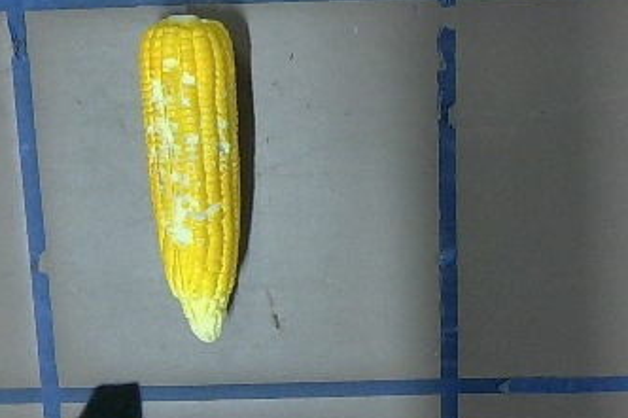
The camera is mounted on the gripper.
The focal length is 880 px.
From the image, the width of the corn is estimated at 4.6 cm.
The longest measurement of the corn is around 18.0 cm.
